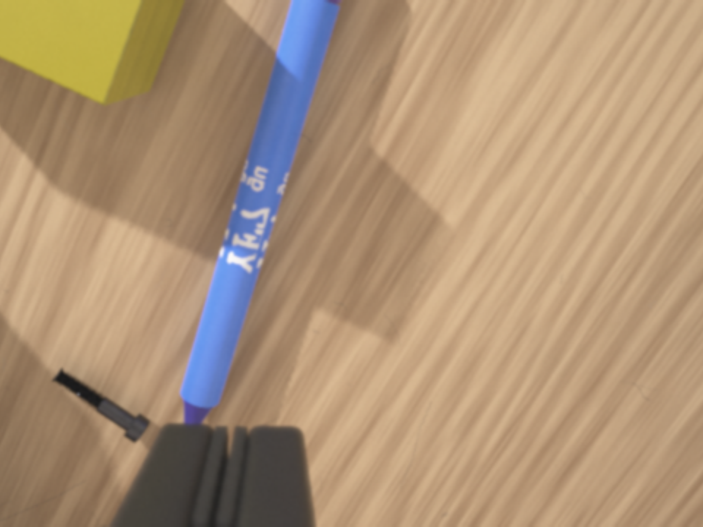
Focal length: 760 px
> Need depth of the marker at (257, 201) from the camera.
18.7 centimeters, roughly.
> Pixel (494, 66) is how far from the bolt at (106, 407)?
They're about 13.8 centimeters apart.
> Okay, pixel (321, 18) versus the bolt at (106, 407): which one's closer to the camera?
That's pixel (321, 18).
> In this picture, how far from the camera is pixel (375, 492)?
The depth is 22.4 centimeters.
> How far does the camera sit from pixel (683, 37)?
18.8 centimeters from the camera.
